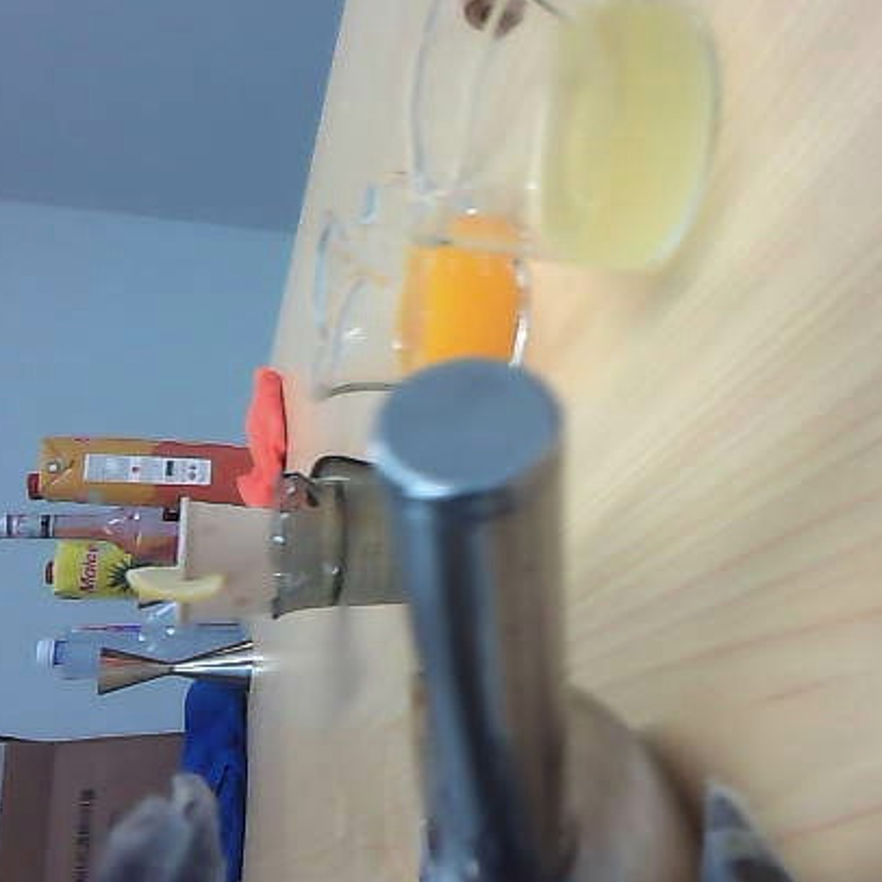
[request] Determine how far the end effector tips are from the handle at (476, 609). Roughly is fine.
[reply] Looks like 2 cm.
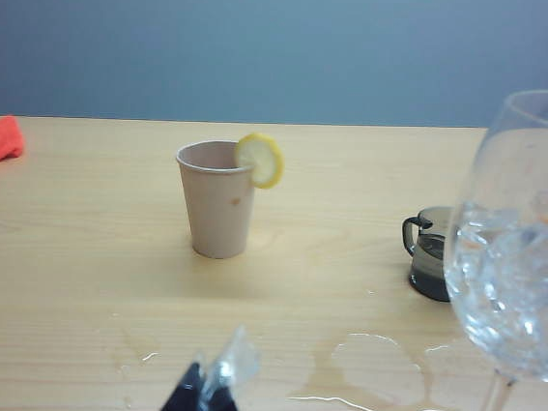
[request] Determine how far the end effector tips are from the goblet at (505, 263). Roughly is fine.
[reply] Looks like 12 cm.
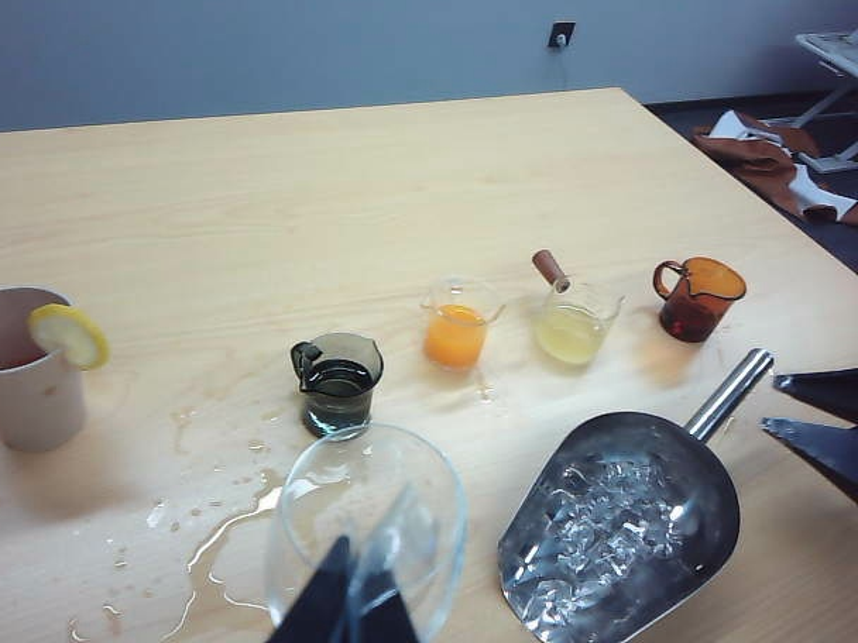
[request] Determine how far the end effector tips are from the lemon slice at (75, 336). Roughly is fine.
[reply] Looks like 34 cm.
